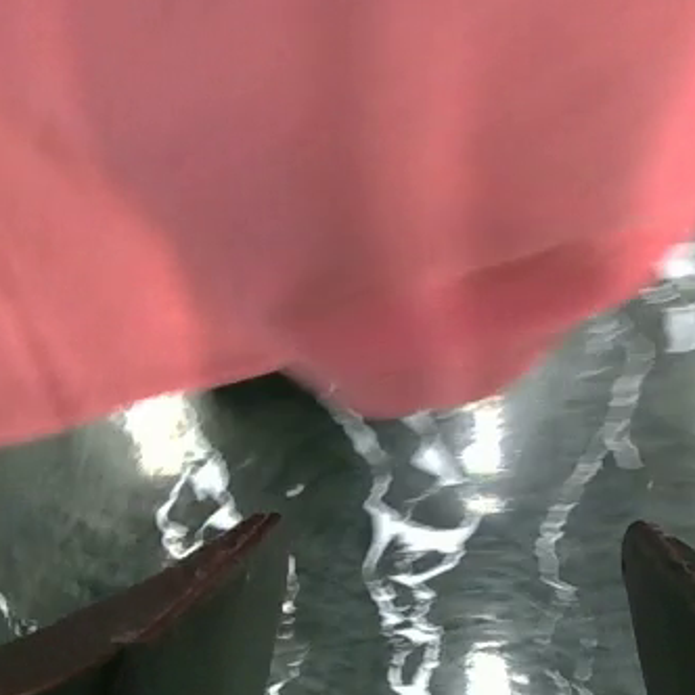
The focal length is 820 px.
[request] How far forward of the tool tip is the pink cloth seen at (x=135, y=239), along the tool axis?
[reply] Roughly 2.0 inches.
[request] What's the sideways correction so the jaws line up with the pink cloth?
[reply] Looks like 2.5 inches left.
